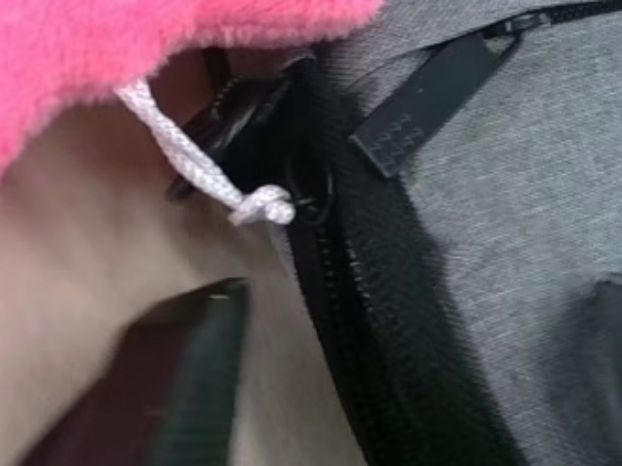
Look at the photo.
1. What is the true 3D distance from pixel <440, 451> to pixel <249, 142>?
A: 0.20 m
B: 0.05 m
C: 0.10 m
B
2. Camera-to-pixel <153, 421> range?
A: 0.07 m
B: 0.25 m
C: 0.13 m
A
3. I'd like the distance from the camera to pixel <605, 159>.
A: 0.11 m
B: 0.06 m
A
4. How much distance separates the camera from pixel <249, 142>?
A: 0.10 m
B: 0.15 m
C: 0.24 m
A
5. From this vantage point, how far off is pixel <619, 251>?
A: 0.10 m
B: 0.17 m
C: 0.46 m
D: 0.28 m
A
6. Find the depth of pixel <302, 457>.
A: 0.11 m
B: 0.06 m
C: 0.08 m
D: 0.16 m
A
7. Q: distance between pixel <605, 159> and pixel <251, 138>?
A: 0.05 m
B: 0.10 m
A
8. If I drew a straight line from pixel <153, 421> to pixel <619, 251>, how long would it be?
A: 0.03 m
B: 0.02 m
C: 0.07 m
C
